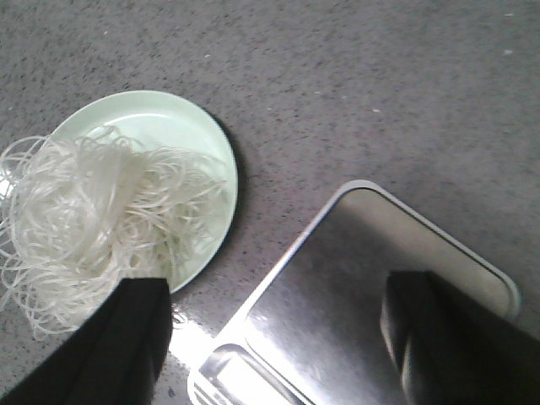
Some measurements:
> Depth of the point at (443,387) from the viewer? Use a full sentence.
The point at (443,387) has a depth from the camera of 7.1 cm.
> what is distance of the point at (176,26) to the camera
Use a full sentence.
In camera coordinates, the point at (176,26) has a depth of 39.9 cm.
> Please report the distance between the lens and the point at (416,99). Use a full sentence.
The camera depth at the point at (416,99) is 35.3 cm.
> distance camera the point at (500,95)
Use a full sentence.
The point at (500,95) has a depth from the camera of 34.5 cm.
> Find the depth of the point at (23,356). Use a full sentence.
From where the picture was taken, the point at (23,356) is about 33.6 cm away.
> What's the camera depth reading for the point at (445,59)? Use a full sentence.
The distance from the camera to the point at (445,59) is 36.0 cm.
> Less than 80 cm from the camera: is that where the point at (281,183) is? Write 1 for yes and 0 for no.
1
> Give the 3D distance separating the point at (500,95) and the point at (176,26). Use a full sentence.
The point at (500,95) and the point at (176,26) sit about 29.4 cm from each other.
